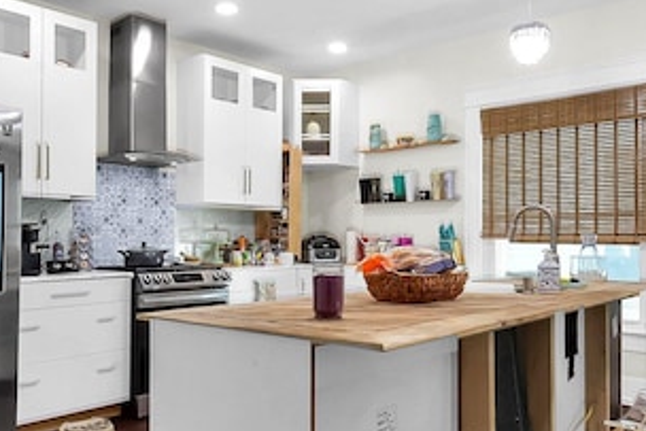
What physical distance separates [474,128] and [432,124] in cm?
33

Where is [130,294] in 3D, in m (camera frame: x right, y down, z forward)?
(-1.23, 0.50, 3.81)

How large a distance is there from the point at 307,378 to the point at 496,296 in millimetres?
1229

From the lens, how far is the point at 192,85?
4.85m

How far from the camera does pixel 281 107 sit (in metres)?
5.53

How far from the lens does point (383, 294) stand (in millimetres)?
2110

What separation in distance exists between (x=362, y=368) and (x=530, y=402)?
41.9 inches

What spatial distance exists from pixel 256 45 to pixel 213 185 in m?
1.31

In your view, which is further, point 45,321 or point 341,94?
point 341,94

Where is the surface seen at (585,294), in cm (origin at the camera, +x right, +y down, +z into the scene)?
(100, 32, 262)

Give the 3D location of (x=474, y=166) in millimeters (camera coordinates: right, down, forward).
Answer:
(1158, -374, 5210)

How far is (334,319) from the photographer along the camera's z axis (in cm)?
160

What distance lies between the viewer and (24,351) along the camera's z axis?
3219 mm

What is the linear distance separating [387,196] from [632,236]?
1.85 metres

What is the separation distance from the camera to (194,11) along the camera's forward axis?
4428 millimetres

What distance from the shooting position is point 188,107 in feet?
16.0

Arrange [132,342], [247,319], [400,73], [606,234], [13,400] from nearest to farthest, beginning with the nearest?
[247,319] < [13,400] < [132,342] < [606,234] < [400,73]

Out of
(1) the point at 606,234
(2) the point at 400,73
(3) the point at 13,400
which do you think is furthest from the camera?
(2) the point at 400,73

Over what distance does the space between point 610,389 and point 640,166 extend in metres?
1.91

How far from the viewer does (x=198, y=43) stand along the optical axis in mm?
5133

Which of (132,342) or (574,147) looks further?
(574,147)

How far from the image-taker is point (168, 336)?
5.71 ft

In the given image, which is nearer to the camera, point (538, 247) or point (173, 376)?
point (173, 376)
